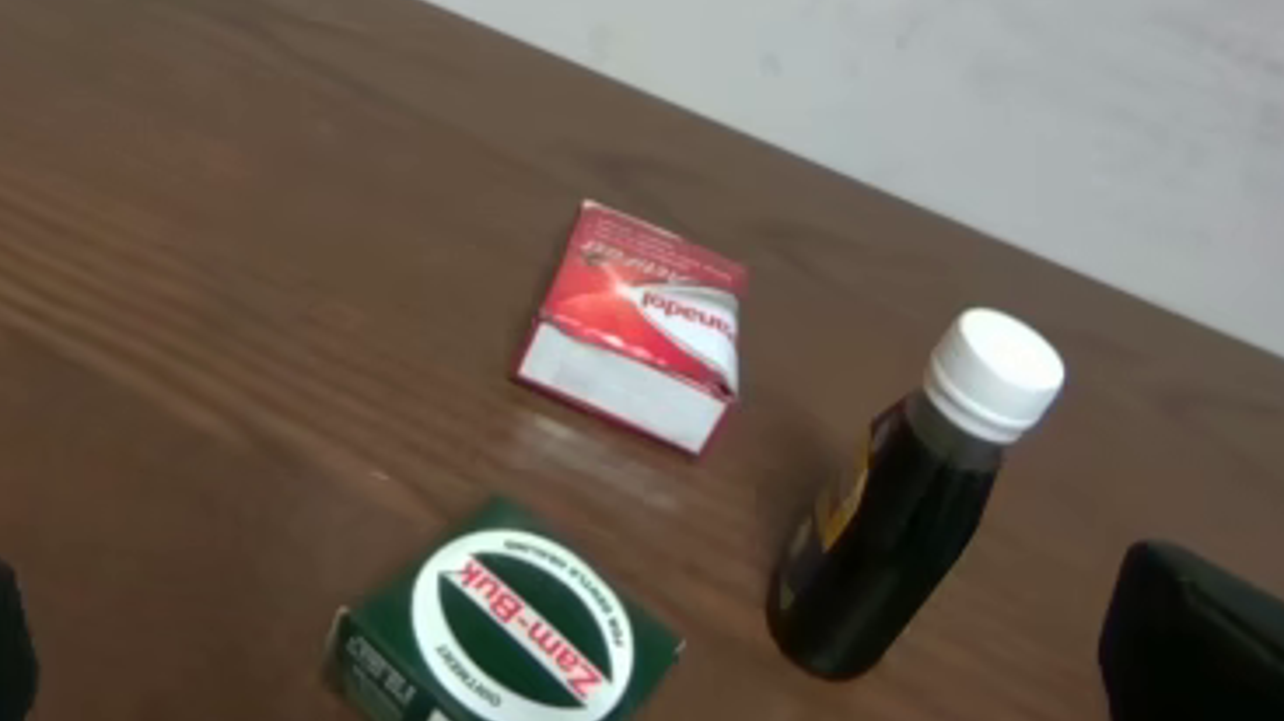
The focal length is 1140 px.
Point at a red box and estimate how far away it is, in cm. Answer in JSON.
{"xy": [638, 330], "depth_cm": 37.2}
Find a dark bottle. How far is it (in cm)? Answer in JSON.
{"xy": [886, 533], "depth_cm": 29.7}
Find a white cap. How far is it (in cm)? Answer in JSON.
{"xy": [995, 362], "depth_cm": 27.7}
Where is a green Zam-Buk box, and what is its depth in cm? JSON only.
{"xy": [498, 656], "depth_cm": 25.7}
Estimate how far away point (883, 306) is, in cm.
51.0
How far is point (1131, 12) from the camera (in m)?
0.535
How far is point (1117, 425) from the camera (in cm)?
49.1
